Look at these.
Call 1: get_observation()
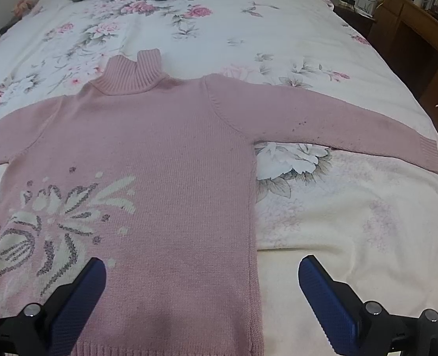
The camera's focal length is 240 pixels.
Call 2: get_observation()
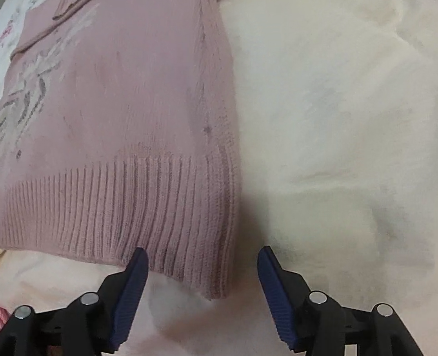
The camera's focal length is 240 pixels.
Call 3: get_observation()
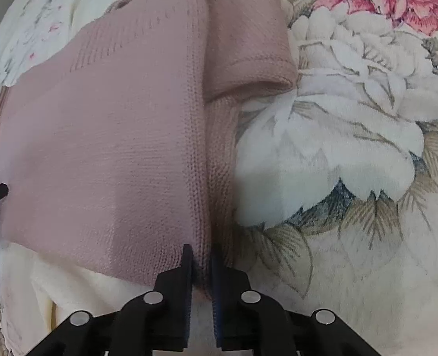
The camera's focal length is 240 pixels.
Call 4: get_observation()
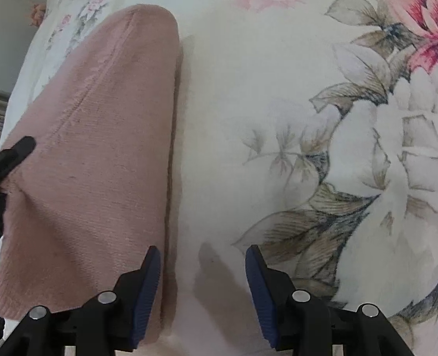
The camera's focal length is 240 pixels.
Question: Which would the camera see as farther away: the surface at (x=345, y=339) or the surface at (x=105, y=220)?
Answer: the surface at (x=105, y=220)

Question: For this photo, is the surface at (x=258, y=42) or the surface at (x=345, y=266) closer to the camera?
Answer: the surface at (x=345, y=266)

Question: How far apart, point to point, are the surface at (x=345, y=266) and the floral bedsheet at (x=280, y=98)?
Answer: about 11 cm

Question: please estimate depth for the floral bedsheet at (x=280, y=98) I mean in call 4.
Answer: about 15 cm

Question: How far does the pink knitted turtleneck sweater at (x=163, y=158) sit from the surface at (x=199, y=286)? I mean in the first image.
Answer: about 20 cm

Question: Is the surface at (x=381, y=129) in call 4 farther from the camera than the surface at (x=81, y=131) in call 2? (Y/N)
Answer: N

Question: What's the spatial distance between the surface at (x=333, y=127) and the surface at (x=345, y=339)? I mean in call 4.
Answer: about 11 cm

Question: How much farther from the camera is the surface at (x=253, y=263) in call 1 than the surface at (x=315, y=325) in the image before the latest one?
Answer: 20 cm

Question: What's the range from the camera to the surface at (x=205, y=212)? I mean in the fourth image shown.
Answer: about 17 cm

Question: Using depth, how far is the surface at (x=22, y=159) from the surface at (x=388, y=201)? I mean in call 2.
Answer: about 33 cm

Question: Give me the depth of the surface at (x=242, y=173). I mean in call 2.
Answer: about 12 cm

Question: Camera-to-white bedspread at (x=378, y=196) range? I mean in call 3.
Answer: about 9 cm

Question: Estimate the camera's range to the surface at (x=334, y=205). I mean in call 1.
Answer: about 30 cm

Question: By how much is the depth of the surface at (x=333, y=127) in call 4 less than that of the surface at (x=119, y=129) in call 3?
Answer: 4 cm

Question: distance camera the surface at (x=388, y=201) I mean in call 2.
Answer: about 9 cm

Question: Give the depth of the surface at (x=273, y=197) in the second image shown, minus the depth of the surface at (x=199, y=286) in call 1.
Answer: -13 cm

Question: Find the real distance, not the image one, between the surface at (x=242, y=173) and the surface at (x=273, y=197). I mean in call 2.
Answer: about 2 cm

